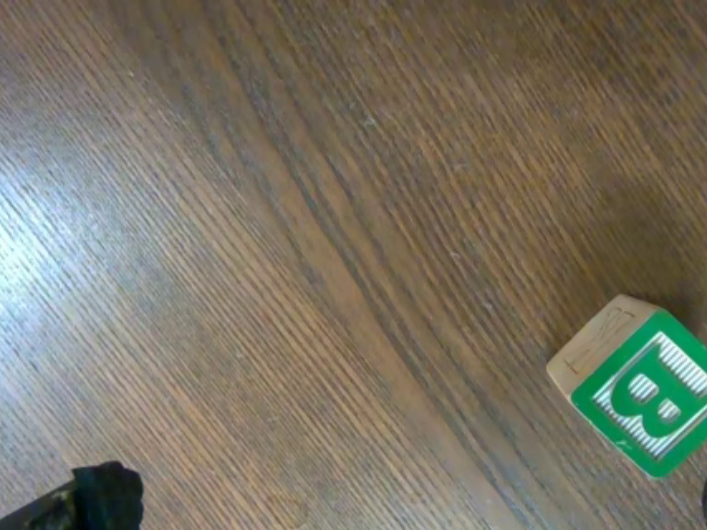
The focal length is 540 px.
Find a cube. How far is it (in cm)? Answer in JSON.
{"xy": [634, 371], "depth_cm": 15.7}
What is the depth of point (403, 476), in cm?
19.5
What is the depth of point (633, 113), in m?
0.174
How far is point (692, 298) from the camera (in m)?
0.180
